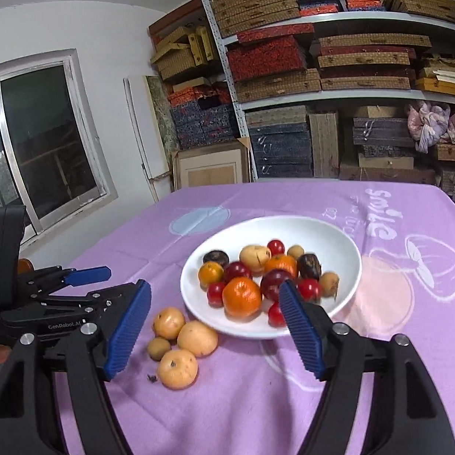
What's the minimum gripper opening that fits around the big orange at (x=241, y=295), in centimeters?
4.7 centimeters
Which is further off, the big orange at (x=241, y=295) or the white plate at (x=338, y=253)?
the white plate
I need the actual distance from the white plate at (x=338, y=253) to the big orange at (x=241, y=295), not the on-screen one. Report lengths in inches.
6.5 inches
